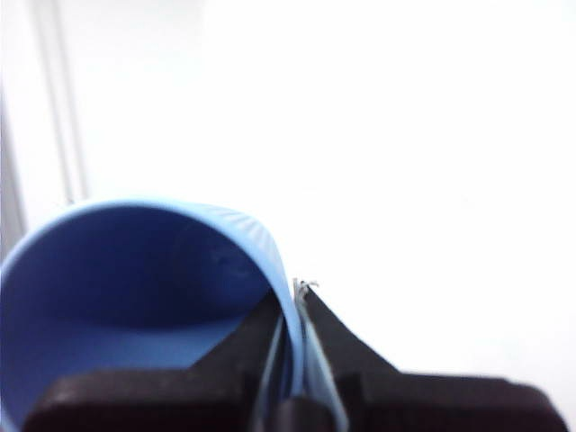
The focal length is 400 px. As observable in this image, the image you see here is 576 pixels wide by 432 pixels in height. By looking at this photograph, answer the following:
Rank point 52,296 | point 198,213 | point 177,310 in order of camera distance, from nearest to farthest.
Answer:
point 198,213, point 52,296, point 177,310

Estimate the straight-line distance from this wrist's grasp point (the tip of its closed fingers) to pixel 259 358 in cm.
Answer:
4.0

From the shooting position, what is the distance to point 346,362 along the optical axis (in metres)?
0.08

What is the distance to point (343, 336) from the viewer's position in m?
0.10

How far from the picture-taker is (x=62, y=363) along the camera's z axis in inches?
5.11

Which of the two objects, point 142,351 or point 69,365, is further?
point 142,351

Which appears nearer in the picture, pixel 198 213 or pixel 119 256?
pixel 198 213

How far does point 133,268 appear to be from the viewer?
169 mm

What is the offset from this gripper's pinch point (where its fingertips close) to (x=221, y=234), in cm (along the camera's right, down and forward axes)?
(-3.8, -2.0, 8.2)

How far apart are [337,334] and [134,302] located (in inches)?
4.17

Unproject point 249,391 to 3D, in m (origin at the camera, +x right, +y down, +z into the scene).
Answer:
(-0.007, 0.028, 0.065)

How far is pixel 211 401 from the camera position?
0.05m

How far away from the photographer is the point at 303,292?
4.80 inches

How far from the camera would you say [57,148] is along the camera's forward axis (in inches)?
48.90

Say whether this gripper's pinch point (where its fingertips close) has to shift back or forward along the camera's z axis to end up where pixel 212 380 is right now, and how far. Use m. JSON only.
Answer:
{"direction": "back", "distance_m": 0.067}

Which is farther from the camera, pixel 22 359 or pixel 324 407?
pixel 22 359

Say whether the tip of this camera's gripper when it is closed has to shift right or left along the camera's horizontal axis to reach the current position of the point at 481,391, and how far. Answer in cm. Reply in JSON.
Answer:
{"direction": "right", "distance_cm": 2.5}

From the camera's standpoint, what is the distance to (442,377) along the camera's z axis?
2.32 inches

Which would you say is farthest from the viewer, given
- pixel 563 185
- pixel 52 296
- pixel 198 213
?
pixel 563 185

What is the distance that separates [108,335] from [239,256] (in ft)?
0.24

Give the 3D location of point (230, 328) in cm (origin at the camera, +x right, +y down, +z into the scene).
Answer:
(-3.2, 5.6, 20.1)

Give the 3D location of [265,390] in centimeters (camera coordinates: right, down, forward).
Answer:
(-0.6, 3.5, 8.1)

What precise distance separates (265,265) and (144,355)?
87 mm

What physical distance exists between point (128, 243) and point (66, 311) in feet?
0.11

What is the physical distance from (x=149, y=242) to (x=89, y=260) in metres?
0.04

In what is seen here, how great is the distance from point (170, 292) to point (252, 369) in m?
0.12

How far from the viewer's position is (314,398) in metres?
0.09
